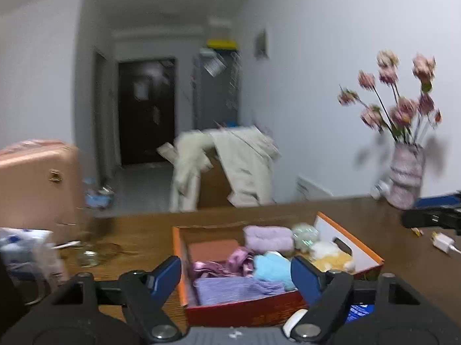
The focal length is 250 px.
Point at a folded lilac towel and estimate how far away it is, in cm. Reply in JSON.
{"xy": [267, 238], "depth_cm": 49.9}
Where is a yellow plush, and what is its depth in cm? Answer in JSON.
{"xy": [332, 261], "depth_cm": 39.5}
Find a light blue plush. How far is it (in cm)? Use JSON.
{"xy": [272, 269], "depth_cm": 38.5}
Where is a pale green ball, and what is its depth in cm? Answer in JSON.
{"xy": [305, 233], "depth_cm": 50.3}
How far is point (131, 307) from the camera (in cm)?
7.2
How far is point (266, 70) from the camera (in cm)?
205.7
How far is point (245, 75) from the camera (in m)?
2.64
